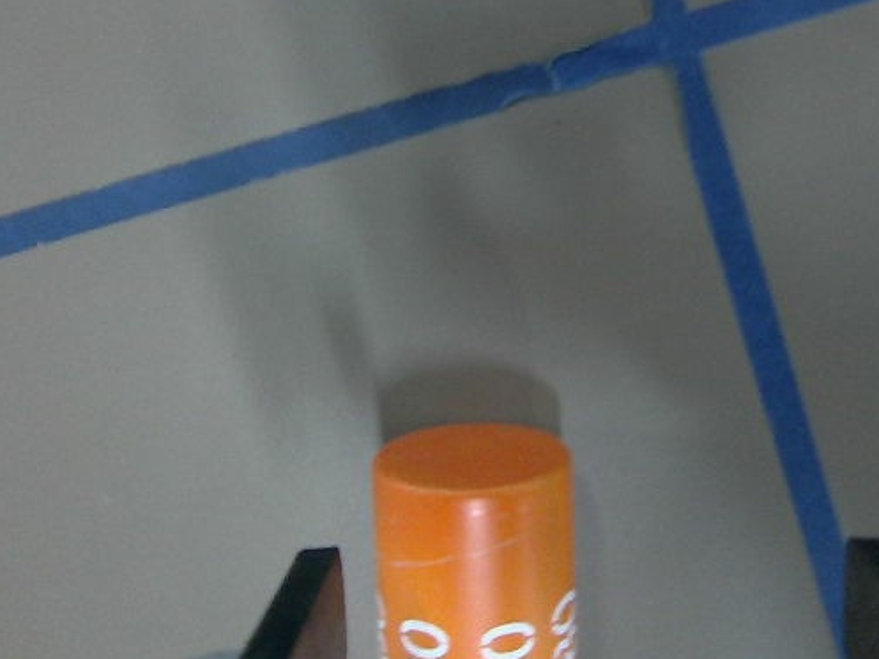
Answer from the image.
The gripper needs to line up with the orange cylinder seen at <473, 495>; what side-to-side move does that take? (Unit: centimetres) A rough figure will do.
Maybe 2 centimetres left.
